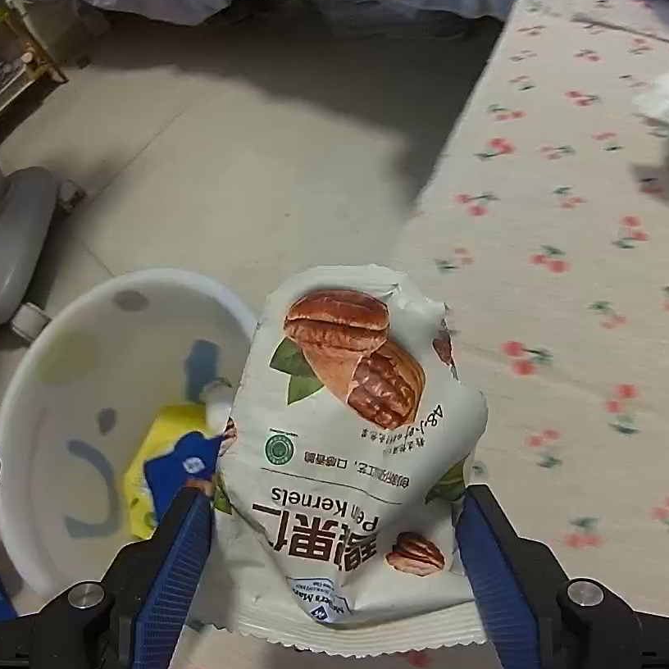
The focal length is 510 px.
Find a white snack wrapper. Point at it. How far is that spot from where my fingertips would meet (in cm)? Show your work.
Where the fingertips would meet: pixel (339, 507), depth ≈ 12.9 cm
White snack wrapper: pixel (355, 429), depth ≈ 10.5 cm
Ahead = object depth − fingertip depth = 10.5 − 12.9 = -2.4 cm
Right of the fingertips ≈ 0.3 cm
Down from the fingertips ≈ -2.4 cm
Distance = √(ahead² + right² + down²) = √((-2.4)² + 0.3² + (-2.4)²) = 3.4 cm
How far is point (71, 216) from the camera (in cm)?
84.8
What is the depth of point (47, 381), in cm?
27.4
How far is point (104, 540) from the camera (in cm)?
29.9
